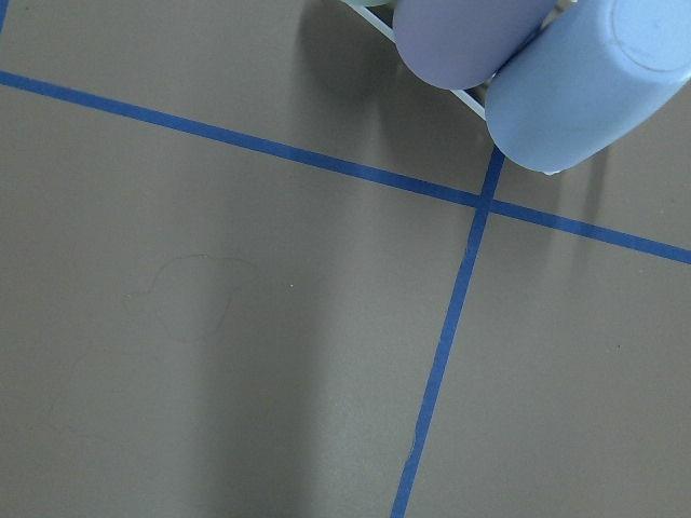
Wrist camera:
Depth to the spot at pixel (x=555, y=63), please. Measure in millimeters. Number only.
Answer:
240
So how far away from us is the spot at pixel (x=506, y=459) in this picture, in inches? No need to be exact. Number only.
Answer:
15
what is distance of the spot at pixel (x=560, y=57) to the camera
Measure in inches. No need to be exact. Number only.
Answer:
9
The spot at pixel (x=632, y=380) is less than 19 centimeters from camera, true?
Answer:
No
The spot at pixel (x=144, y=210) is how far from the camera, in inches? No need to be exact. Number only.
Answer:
15
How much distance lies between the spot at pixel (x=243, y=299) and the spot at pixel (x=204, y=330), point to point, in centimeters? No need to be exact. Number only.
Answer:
4
